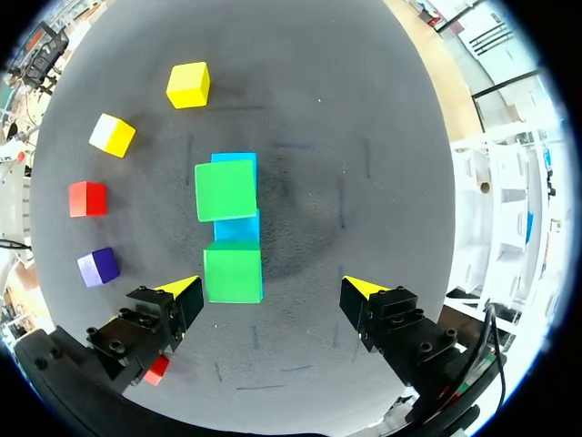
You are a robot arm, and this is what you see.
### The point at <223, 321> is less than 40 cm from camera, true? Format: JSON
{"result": true}

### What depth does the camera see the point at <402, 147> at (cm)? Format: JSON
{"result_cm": 17.6}

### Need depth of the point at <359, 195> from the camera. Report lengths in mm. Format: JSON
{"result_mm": 168}

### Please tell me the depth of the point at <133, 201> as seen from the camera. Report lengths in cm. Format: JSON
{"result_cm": 13.6}

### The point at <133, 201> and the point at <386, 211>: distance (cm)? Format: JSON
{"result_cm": 24.1}

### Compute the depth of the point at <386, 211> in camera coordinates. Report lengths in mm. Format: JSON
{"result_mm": 173}

